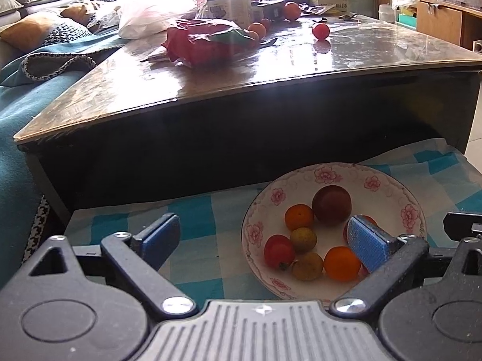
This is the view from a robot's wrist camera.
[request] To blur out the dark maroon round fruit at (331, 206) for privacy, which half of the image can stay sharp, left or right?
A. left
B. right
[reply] A
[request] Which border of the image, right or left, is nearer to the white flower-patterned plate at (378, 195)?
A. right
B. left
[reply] A
